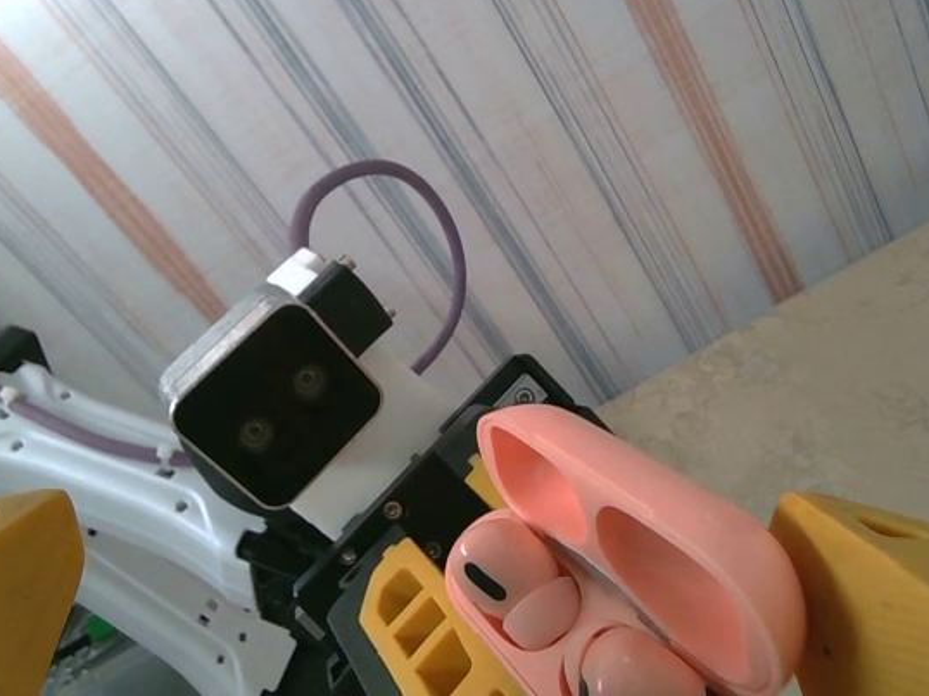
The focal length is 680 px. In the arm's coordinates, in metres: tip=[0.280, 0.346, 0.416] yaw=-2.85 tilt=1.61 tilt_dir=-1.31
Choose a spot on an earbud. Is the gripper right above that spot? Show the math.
Earbud: at (501, 567)
Where the gripper would land: (513, 637)
Error right in the image ≈ 0.002 m
Error up in the image ≈ 0.008 m
Image right, in the arm's axes = (cos(yaw), sin(yaw)) = (cos(-2.85), sin(-2.85)) = (-0.958, -0.287)
Image up, in the arm's axes = (-sin(yaw), cos(yaw)) = (0.287, -0.958)
Move = error right * image right + error up * image up = 0.002 * (-0.958, -0.287) + 0.008 * (0.287, -0.958) = (0.000, -0.008) m
Target = tip + move = (0.280, 0.346) + (0.000, -0.008) = (0.280, 0.338) m
Distance to move = sqrt(0.000^2 + (-0.008)^2) = 0.008 m
Lined up (within 0.02 m)? 0.008 < 0.02, so yes
